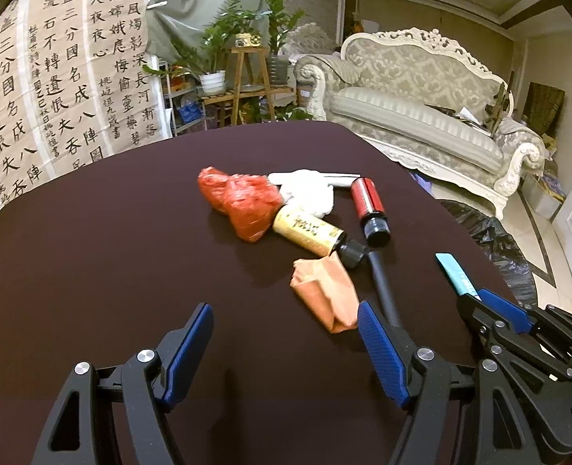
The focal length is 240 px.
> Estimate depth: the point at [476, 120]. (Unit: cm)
131.7 cm
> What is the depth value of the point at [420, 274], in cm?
16.5 cm
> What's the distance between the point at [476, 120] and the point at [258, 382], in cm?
216.8 cm
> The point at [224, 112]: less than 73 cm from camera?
nope
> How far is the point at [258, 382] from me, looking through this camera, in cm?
11.1 cm
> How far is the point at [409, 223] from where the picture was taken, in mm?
207 mm
